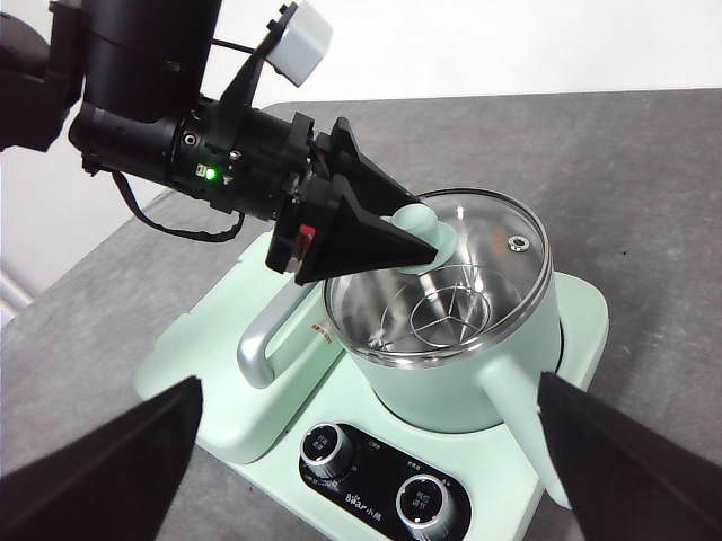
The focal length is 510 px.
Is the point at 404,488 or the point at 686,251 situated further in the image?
the point at 686,251

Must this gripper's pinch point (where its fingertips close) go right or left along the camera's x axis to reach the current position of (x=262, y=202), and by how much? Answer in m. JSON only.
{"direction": "left", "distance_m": 0.060}

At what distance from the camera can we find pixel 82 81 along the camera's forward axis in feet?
0.822

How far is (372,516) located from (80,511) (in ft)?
0.915

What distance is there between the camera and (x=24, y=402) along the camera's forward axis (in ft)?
2.059

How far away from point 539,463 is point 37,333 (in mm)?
735

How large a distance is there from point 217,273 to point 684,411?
1.793 feet

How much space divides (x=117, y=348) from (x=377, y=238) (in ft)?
1.616

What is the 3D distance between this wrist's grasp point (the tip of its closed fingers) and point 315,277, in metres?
0.176

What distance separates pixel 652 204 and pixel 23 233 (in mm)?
1386

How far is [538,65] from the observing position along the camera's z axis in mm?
714

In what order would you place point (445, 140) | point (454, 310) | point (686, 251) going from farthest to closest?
point (445, 140) → point (686, 251) → point (454, 310)

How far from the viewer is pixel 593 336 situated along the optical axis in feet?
1.204

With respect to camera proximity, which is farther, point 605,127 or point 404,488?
point 605,127

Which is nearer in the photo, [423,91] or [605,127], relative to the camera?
[605,127]

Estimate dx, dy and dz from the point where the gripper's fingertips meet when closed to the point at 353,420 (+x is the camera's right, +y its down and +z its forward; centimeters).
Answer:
(-1.3, 8.6, 26.2)

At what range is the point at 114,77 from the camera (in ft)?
0.772

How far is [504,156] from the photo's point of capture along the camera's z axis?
25.78 inches

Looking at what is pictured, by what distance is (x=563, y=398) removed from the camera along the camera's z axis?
10.7 cm

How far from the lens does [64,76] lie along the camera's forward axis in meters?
0.240

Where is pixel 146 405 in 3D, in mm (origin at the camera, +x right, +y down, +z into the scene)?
(-46, 28, 104)

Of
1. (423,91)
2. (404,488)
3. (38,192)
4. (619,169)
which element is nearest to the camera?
(404,488)

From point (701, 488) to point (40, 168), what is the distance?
59.26 inches

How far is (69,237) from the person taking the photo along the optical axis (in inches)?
53.60

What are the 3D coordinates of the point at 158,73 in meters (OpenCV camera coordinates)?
(-0.098, -0.091, 0.238)

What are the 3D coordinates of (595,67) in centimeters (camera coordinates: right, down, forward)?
(29.6, -26.6, 67.3)

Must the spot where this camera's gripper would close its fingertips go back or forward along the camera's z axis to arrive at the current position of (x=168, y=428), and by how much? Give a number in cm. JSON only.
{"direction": "back", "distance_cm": 1.9}
